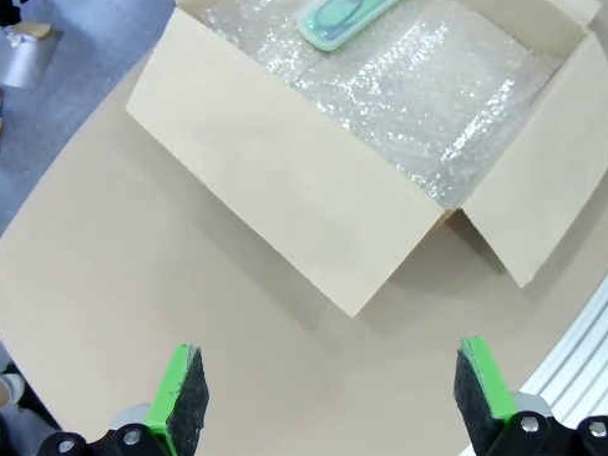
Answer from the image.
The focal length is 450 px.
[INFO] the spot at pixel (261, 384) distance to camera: 46 centimetres
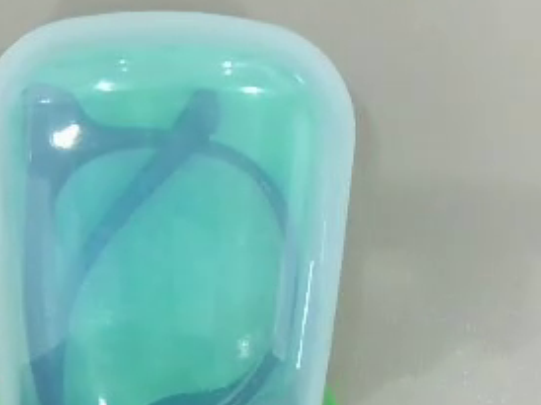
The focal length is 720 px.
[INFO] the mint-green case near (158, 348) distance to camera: 12 centimetres
